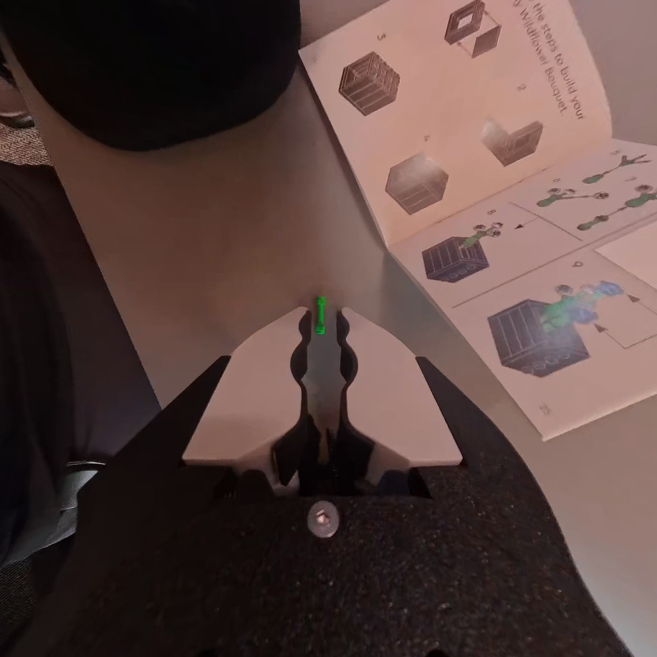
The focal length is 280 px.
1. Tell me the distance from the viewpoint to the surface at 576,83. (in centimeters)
That's 13.1 centimeters.
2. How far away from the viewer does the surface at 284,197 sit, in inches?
I'd say 5.5 inches.
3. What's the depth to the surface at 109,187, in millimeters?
It's 139 millimeters away.
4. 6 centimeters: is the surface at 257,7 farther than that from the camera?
yes
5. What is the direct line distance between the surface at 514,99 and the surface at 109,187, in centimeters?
Approximately 20.3 centimeters.
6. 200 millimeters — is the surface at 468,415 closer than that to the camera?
yes
